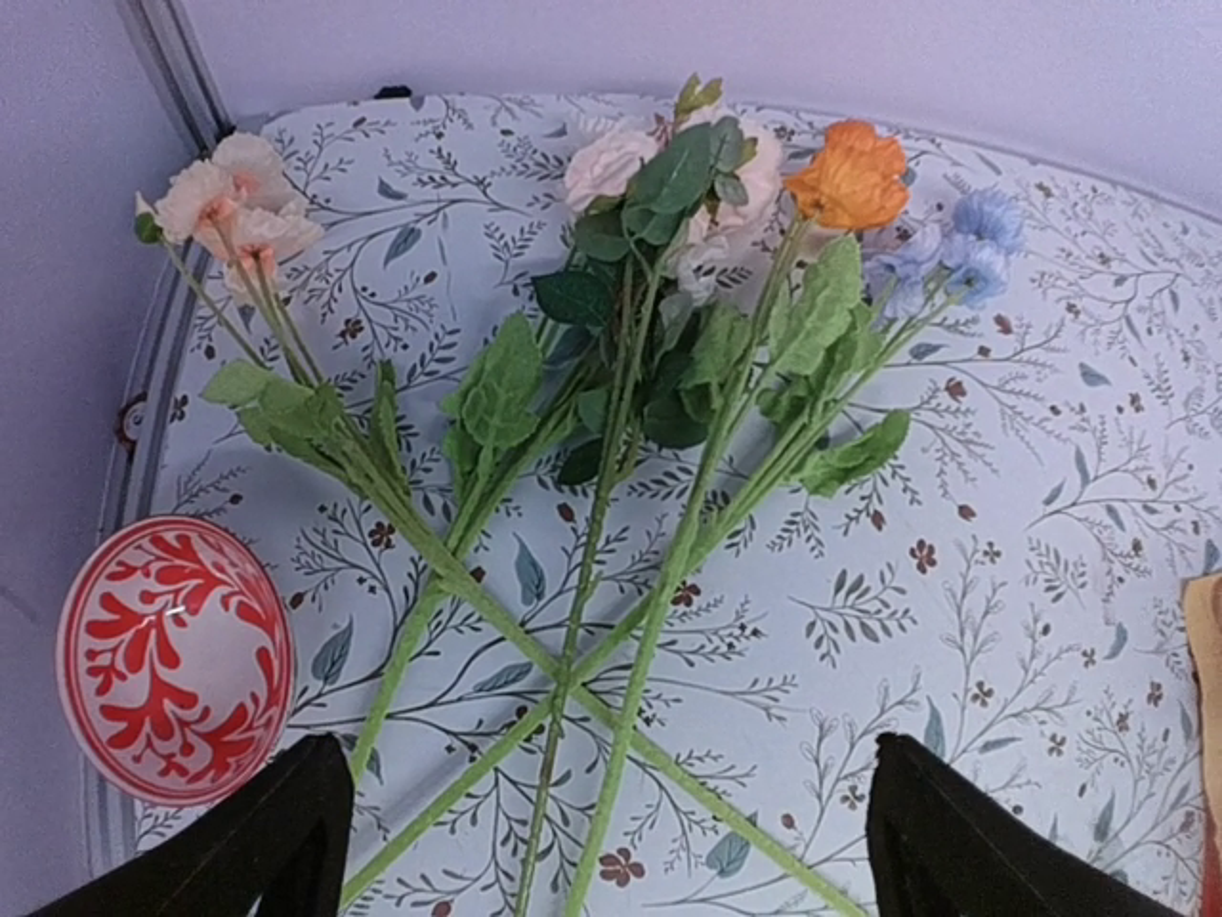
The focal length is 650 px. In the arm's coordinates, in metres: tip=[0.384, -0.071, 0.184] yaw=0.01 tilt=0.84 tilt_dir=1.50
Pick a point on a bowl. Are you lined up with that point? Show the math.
Bowl: at (172, 660)
Going straight down, the gripper lands at: (572, 733)
Gap right in the image ≈ -0.182 m
Gap up in the image ≈ 0.016 m
Image right, in the arm's axes = (cos(yaw), sin(yaw)) = (cos(0.01), sin(0.01)) = (1.000, 0.010)
Image up, in the arm's axes = (-sin(yaw), cos(yaw)) = (-0.010, 1.000)
Move = gap right × image right + gap up × image up = -0.182 × (1.000, 0.010) + 0.016 × (-0.010, 1.000) = (-0.182, 0.014) m
Target = tip + move = (0.384, -0.071) + (-0.182, 0.014) = (0.202, -0.057) m
Length of the move = √((-0.182)² + 0.014²) = 0.183 m
Lined up (within 0.02 m)? 0.183 ≥ 0.02, so no
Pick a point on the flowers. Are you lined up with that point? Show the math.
Flowers: at (650, 384)
Going straight down, the gripper lands at: (572, 733)
Gap right in the image ≈ 0.031 m
Gap up in the image ≈ 0.150 m
Image right, in the arm's axes = (cos(yaw), sin(yaw)) = (cos(0.01), sin(0.01)) = (1.000, 0.010)
Image up, in the arm's axes = (-sin(yaw), cos(yaw)) = (-0.010, 1.000)
Move = gap right × image right + gap up × image up = 0.031 × (1.000, 0.010) + 0.150 × (-0.010, 1.000) = (0.029, 0.150) m
Target = tip + move = (0.384, -0.071) + (0.029, 0.150) = (0.413, 0.079) m
Length of the move = √(0.029² + 0.150²) = 0.153 m
Lined up (within 0.02 m)? 0.153 ≥ 0.02, so no
